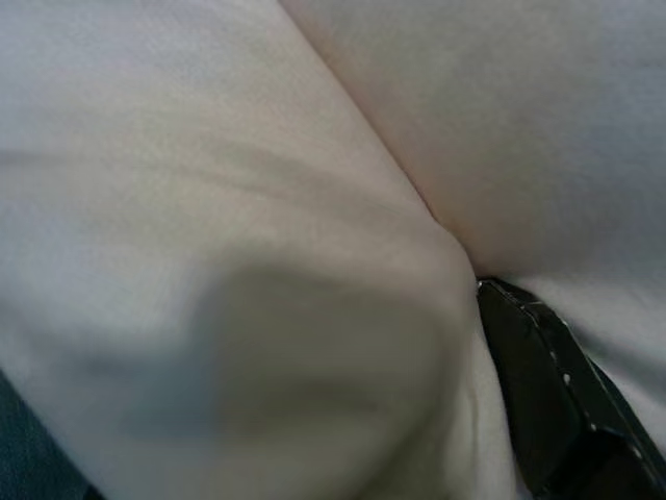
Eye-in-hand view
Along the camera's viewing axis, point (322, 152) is 74 mm out.
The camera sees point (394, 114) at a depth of 81 mm.
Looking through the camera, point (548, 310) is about 78 mm away.
